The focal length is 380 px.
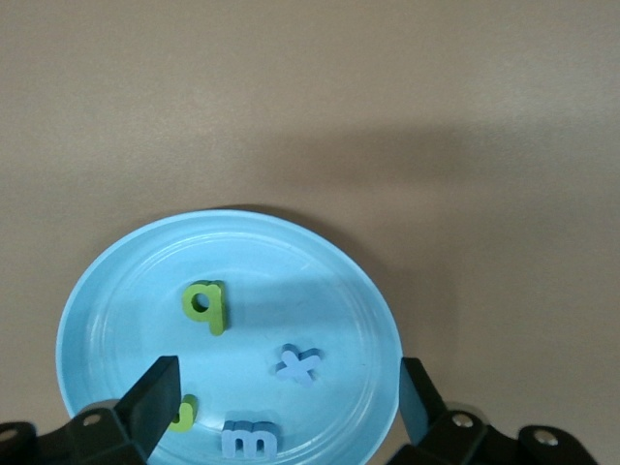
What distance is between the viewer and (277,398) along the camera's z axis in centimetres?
24.5

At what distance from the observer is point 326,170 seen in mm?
215

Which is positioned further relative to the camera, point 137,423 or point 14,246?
point 14,246

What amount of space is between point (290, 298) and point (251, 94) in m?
0.120

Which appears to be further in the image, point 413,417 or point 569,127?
point 569,127

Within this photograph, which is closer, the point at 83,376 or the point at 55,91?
the point at 55,91

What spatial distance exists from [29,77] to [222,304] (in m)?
0.162

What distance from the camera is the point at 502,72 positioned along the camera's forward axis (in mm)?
203

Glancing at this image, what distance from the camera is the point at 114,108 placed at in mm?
206

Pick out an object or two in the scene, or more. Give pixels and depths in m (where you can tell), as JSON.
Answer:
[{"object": "sky blue plate", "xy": [228, 334], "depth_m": 0.234}, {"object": "green letter", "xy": [184, 412]}]

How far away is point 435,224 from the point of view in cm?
22.2

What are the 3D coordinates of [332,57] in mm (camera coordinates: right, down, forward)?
(11, -96, 201)

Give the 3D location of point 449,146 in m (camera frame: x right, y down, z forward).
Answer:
(0.077, -0.051, 0.212)

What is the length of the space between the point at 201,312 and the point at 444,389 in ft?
0.542

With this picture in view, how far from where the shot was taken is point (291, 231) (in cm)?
19.9

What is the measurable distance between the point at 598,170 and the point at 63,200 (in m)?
0.311

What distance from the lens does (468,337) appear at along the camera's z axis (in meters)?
0.239

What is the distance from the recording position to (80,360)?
8.72 inches
